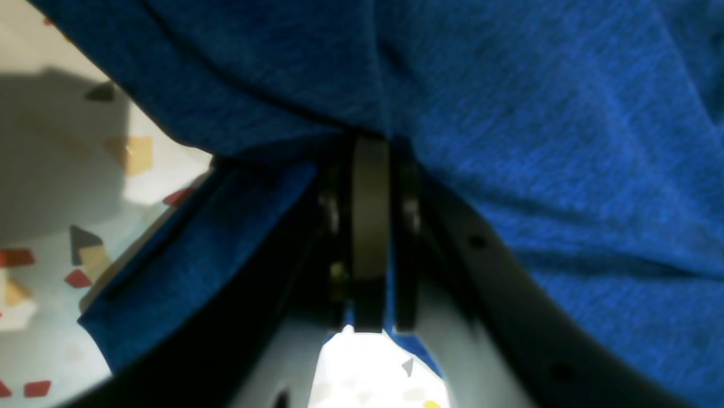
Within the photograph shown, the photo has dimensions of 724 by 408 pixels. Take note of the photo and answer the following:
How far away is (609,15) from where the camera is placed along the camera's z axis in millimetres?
130

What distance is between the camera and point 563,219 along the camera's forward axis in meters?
0.13

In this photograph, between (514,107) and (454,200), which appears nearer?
(454,200)

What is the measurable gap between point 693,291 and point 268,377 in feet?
0.51

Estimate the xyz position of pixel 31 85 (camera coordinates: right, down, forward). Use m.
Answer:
(-0.084, -0.030, 0.118)

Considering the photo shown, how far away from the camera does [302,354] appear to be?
8.0cm

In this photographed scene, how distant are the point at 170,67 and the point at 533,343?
10.3 centimetres

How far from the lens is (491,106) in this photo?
0.403 ft

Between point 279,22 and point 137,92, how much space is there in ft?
0.14

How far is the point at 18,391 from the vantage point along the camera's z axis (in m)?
0.14

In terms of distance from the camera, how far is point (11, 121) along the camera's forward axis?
0.12 m

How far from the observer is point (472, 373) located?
2.87 inches

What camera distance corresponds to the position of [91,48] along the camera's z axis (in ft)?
0.39

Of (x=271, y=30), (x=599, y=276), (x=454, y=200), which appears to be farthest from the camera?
(x=599, y=276)

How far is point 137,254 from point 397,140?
0.08 meters

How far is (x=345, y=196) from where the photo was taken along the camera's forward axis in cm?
9.6

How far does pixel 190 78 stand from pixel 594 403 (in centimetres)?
10.8

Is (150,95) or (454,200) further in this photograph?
(150,95)

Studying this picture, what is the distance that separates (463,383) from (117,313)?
0.329 ft

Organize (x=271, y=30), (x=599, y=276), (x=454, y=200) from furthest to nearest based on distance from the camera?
(x=599, y=276), (x=271, y=30), (x=454, y=200)

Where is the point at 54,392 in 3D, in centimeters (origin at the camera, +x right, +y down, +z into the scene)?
(-9.3, 5.7, 13.9)

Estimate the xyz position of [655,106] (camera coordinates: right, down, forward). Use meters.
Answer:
(0.095, -0.031, 0.142)

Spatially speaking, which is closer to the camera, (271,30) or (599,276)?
(271,30)
